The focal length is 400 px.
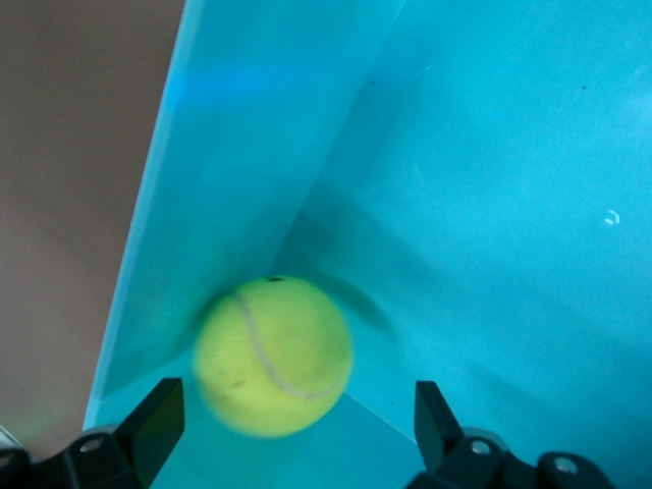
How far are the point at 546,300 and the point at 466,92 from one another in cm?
9.0

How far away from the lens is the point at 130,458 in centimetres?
11.1

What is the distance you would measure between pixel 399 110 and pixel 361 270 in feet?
0.242

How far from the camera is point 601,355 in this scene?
0.525ft

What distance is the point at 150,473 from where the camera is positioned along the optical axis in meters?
0.120

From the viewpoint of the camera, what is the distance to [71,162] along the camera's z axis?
0.782 ft

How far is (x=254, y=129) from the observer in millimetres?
118

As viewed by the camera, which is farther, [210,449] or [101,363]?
[210,449]

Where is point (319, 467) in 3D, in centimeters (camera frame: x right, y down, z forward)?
(-0.4, 10.1, 17.9)

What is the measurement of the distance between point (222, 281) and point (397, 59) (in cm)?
11.4

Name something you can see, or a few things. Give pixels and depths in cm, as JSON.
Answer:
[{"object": "tennis ball", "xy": [272, 354], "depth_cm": 14.7}]

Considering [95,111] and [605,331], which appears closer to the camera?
[605,331]

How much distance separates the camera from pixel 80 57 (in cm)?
20.8

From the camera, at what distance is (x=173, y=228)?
115 mm

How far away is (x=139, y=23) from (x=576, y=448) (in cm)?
28.6

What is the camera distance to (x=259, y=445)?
0.176 m

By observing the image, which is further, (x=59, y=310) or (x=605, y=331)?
(x=59, y=310)

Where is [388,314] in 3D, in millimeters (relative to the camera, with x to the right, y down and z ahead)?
(29, 33, 191)
